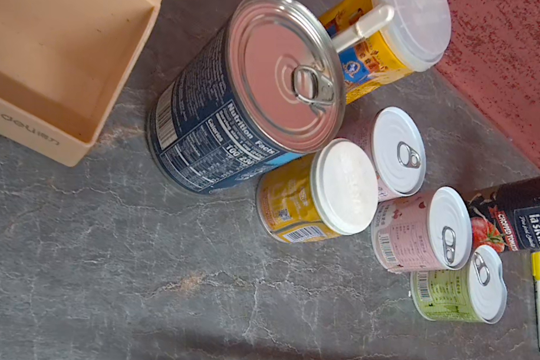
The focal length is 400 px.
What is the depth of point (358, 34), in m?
0.24
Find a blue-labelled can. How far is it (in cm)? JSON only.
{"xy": [250, 110], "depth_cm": 20.3}
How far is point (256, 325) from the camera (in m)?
0.32
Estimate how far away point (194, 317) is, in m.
0.29
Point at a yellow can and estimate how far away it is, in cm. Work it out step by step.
Position in the image: (317, 198)
Edge pixels: (264, 225), (374, 173)
Span in pixels = √((374 - 264)² + (225 - 173)²) = 122 px
Physical span ≈ 9.2 cm
Depth = focal length × physical span / span in pixels = 400 × 9.2 / 122 = 30.2 cm
